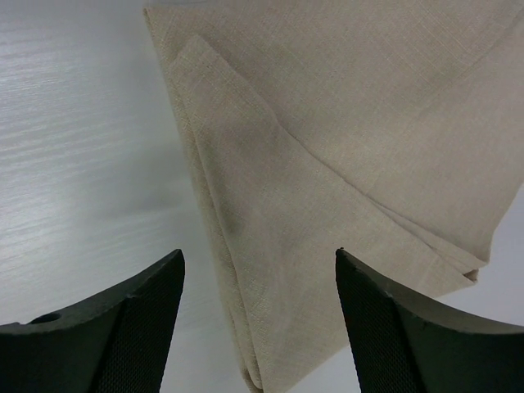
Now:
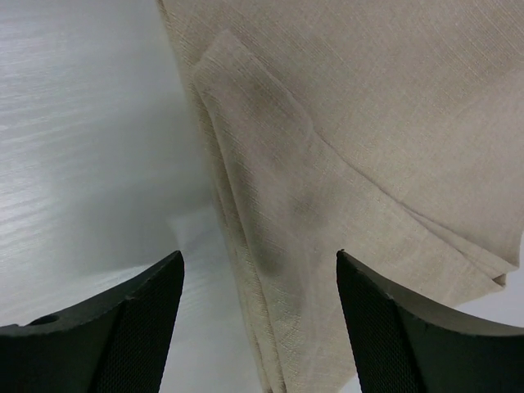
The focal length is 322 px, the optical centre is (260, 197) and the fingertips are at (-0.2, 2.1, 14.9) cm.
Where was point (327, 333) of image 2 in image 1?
[297, 313]
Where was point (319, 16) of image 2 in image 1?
[280, 28]
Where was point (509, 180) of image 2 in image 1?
[475, 181]
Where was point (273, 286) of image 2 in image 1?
[243, 261]
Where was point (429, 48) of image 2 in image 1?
[382, 57]
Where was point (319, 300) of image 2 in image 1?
[289, 278]
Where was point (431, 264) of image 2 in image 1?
[399, 255]
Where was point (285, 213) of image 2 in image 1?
[252, 193]
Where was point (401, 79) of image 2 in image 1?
[359, 83]
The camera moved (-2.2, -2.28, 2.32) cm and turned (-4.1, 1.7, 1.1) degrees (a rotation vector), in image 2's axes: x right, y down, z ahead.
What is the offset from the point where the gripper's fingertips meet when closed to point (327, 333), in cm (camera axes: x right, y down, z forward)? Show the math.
Match in image 1: (297, 313)
Lens distortion: small
Without the rotation = (297, 313) rotated by (4.1, -1.7, -1.1) degrees = (289, 287)
Disparity in y = 287 - 333 = -46 px
Pixels from centre = 287 - 197 = 90 px
Depth = (focal length · move down - pixels from centre · move ahead) / disparity = (322 · (-2.28) - 90 · 2.32) / (-46) = (-734.16 - 208.8) / (-46) = -942.96 / (-46) = 20.5 cm
Right of the camera = (x - centre x) · depth / focal length = (327 - 260) · 20.5 / 322 = 4.3 cm
Down from the camera = (y - centre y) · depth / focal length = (333 - 197) · 20.5 / 322 = 8.7 cm
From the fingertips = (right, down, depth) - fingertips = (4.3, 8.7, 20.5) - (-0.2, 2.1, 14.9) = (4.5, 6.6, 5.6) cm
Is that point where the fingertips would close? no
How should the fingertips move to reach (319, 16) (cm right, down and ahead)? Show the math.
Match in image 1: (280, 28)
Lens distortion: small
Without the rotation = (280, 28) rotated by (4.1, -1.7, -1.1) degrees = (267, -3)
Disparity in x = 267 - 319 = -52 px
Pixels from centre = 267 - 260 = 7 px
Depth = (focal length · move right - pixels from centre · move ahead) / disparity = (322 · (-2.2) - 7 · 2.32) / (-52) = (-708.4 - 16.24) / (-52) = -724.64 / (-52) = 13.9 cm
Right of the camera = (x - centre x) · depth / focal length = (319 - 260) · 13.9 / 322 = 2.5 cm
Down from the camera = (y - centre y) · depth / focal length = (16 - 197) · 13.9 / 322 = -7.8 cm
From the fingertips = (right, down, depth) - fingertips = (2.5, -7.8, 13.9) - (-0.2, 2.1, 14.9) = (2.7, -9.9, -1.0) cm
Is that point where the fingertips would close? no
